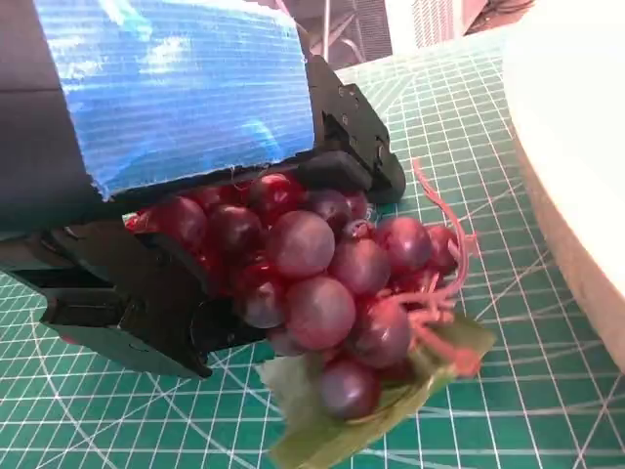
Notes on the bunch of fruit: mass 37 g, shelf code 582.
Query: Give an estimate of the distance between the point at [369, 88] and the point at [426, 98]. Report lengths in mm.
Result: 52
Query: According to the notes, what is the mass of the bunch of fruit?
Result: 37 g
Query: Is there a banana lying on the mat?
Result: No, there is no banana in view.
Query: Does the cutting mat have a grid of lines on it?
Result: Yes, pale grid lines run across the mat.
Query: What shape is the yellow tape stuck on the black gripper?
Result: The tape is blue, and roughly rectangular.
